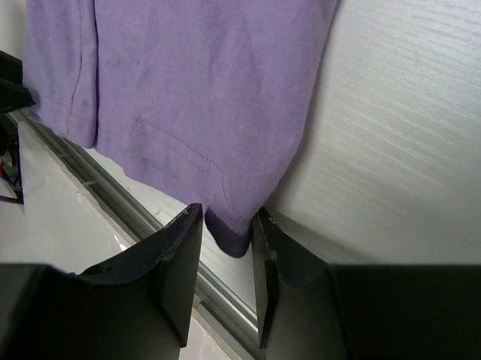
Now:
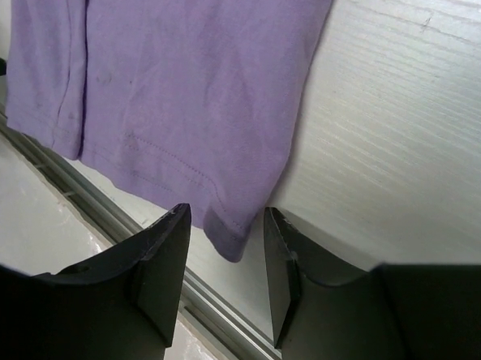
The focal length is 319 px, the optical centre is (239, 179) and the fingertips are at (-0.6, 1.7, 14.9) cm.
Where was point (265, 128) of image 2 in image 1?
[275, 106]
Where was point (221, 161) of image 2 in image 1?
[225, 145]
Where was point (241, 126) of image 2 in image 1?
[247, 105]
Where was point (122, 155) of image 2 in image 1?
[130, 141]
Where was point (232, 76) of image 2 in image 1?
[238, 47]
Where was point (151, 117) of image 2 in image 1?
[158, 99]
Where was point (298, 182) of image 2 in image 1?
[316, 168]
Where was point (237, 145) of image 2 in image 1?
[242, 126]
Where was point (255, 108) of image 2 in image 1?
[263, 83]
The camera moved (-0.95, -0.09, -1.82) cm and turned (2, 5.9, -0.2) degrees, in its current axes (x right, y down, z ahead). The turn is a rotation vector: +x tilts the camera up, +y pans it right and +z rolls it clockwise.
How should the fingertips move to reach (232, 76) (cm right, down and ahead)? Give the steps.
Match in image 1: (238, 47)
Lens distortion: small
With the camera's turn undone = (238, 47) rotated by (-2, -5.9, 0.2) degrees = (206, 59)
Disparity in x = 206 − 232 = -26 px
Pixels from centre = 206 − 239 = -33 px
Depth = (focal length × move right − pixels from centre × move ahead) ÷ disparity = (319 × (-0.95) − (-33) × (-1.82)) ÷ (-26) = (-303.05 − 60.06) ÷ (-26) = -363.11 ÷ (-26) = 14.0 cm
Right of the camera = (x − centre x) × depth ÷ focal length = (232 − 239) × 14.0 ÷ 319 = -0.3 cm
Down from the camera = (y − centre y) × depth ÷ focal length = (76 − 179) × 14.0 ÷ 319 = -4.5 cm
From the fingertips = (right, down, depth) − fingertips = (-0.3, -4.5, 14.0) − (-0.6, 1.7, 14.9) = (0.3, -6.2, -0.9) cm
Between the fingers? no
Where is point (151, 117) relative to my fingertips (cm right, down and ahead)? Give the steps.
Match in image 1: (158, 99)
Lens distortion: small
With the camera's turn undone = (158, 99) rotated by (-2, -5.9, 0.2) degrees = (123, 108)
Disparity in x = 123 − 151 = -28 px
Pixels from centre = 123 − 239 = -116 px
Depth = (focal length × move right − pixels from centre × move ahead) ÷ disparity = (319 × (-0.95) − (-116) × (-1.82)) ÷ (-28) = (-303.05 − 211.12) ÷ (-28) = -514.17 ÷ (-28) = 18.4 cm
Right of the camera = (x − centre x) × depth ÷ focal length = (151 − 239) × 18.4 ÷ 319 = -5.1 cm
Down from the camera = (y − centre y) × depth ÷ focal length = (117 − 179) × 18.4 ÷ 319 = -3.6 cm
From the fingertips = (right, down, depth) − fingertips = (-5.1, -3.6, 18.4) − (-0.6, 1.7, 14.9) = (-4.5, -5.3, 3.5) cm
Between the fingers? no
